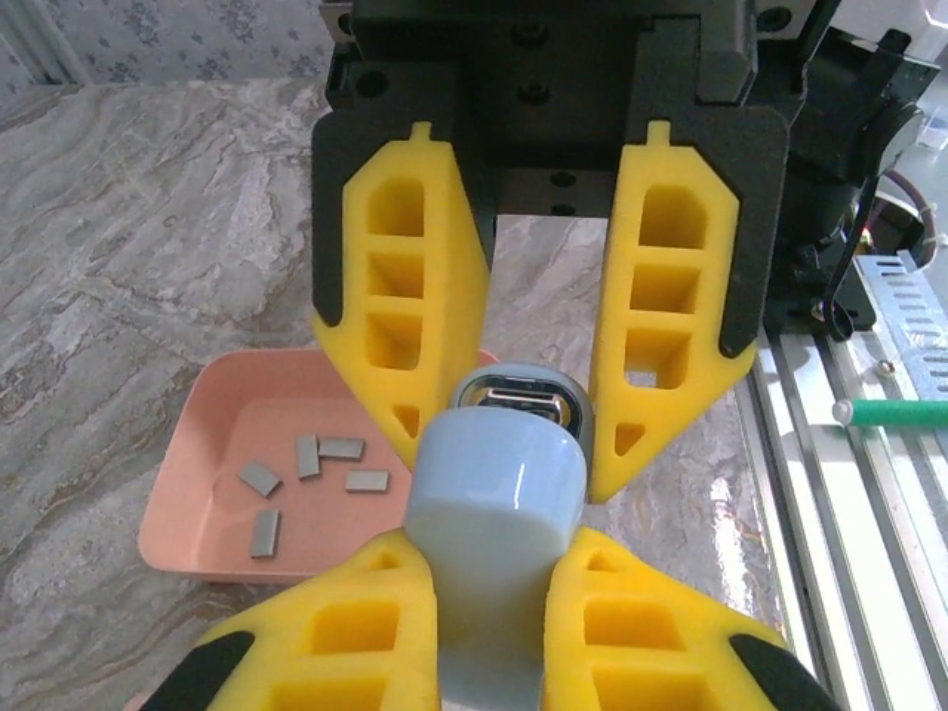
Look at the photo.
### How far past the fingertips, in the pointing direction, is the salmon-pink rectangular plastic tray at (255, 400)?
Around 0.256 metres forward.

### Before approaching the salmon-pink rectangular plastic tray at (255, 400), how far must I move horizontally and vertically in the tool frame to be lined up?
Move 0.150 metres left and 0.116 metres down.

